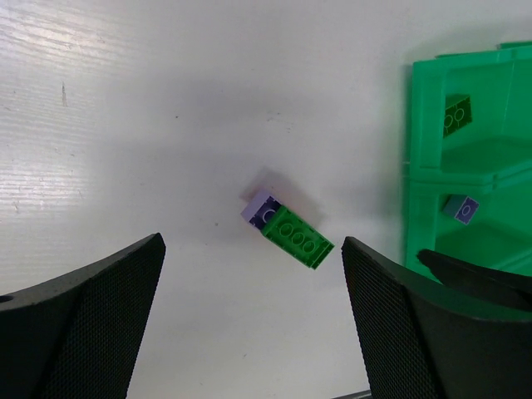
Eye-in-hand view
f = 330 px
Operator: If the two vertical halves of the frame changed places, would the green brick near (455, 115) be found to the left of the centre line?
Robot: yes
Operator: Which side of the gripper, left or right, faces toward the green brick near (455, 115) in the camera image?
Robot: right
